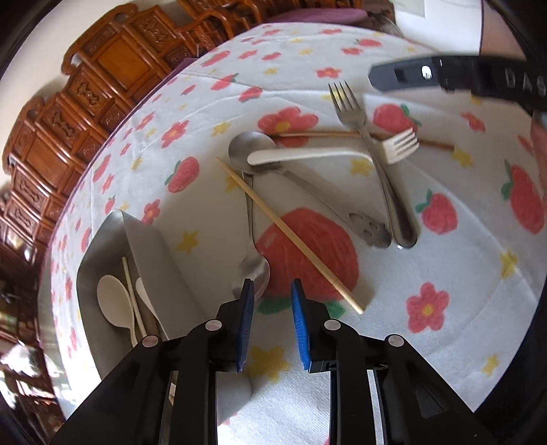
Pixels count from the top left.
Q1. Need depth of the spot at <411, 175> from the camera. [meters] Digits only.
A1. 0.139

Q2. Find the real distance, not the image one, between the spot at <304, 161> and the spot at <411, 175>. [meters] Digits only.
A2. 0.093

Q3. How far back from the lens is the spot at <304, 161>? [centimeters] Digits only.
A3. 17.4

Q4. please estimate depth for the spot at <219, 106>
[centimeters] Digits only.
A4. 25.4

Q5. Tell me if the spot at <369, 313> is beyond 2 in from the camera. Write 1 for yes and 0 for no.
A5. 1

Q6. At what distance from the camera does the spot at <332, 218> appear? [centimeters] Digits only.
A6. 14.9

